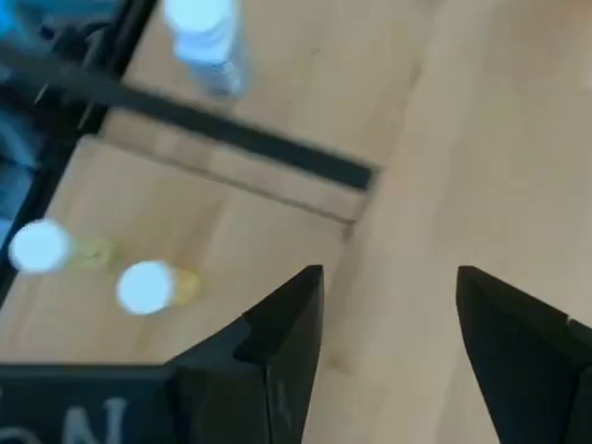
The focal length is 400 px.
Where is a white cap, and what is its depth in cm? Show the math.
Location: (146, 285)
Opposite edges: (143, 261), (149, 313)
Span in the image = √((149 - 143)² + (313 - 261)²) = 52 px
True span ≈ 2.6 cm
Distance = focal length · true span / span in the image = 400 · 2.6 / 52 = 20.0 cm
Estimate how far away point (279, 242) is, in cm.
26.5
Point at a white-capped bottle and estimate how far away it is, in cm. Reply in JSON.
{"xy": [204, 20], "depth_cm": 24.9}
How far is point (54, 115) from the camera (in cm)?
26.4
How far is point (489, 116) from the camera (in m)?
0.338
